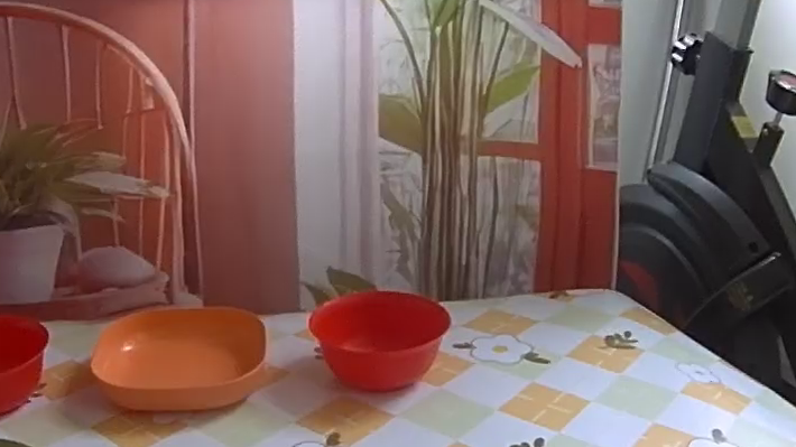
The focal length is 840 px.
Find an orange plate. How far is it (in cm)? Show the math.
Pixel: (179, 357)
Edge pixels: (91, 359), (264, 359)
Apparent size = 264 - 91 = 173 px
Physical size ≈ 14.8 cm
Distance from the camera = focal length × physical size / apparent size = 840 × 14.8 / 173 = 71.9 cm
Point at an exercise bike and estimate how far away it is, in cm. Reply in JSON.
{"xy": [715, 251], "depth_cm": 93.1}
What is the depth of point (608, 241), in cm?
98.4
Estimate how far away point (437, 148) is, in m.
0.930
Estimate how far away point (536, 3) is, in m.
0.886
